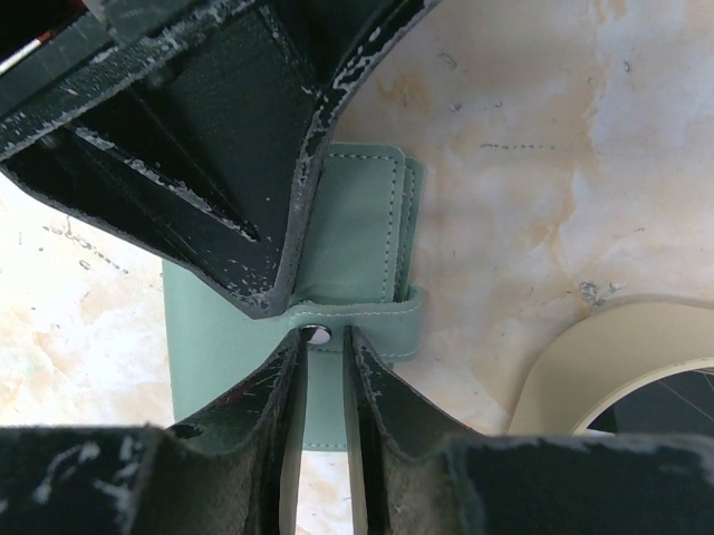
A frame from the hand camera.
Q: In this picture, how far from the camera is the point at (222, 433)? In centimetres, please. Round it.
A: 7 cm
Q: Tell me whether the point at (707, 40) is closer to the camera than the point at (74, 334).
A: yes
Q: Which is closer: the point at (85, 70), the point at (457, 239)?
A: the point at (85, 70)
